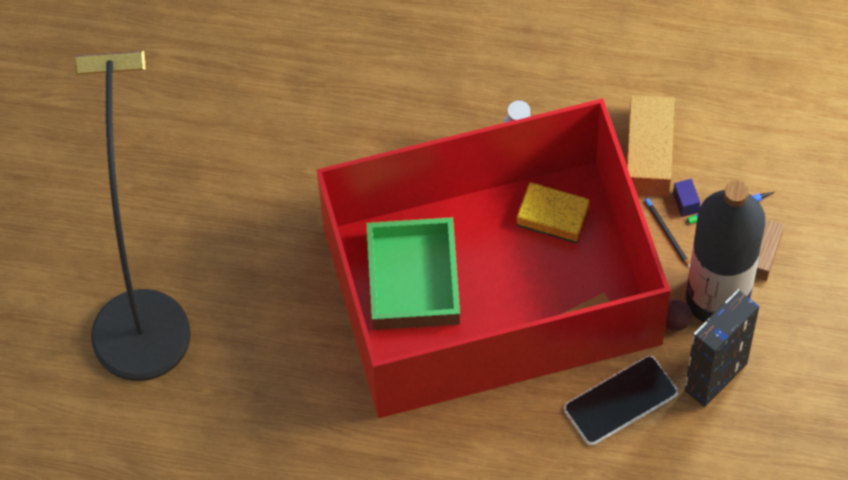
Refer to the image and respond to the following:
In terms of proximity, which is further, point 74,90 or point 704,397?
point 74,90

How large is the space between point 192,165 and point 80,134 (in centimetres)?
17.0

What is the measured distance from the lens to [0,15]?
3856mm

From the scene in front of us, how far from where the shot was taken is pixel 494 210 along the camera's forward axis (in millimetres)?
3690

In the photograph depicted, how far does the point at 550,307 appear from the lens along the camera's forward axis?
3620 mm

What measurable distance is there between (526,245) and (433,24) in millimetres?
383

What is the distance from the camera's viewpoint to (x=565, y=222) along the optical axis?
3.644 metres

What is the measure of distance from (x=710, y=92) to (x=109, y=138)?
2.957 feet

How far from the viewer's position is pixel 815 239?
366.1 cm

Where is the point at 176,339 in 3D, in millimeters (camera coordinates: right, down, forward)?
(-336, 135, 3594)

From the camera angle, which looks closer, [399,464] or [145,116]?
[399,464]

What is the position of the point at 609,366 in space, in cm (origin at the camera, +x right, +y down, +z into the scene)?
(25.1, 17.1, 358.1)

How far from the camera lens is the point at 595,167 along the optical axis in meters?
3.717

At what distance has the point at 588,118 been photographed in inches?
141.81

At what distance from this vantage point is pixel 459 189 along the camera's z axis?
368.3cm

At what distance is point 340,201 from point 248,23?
1.211ft
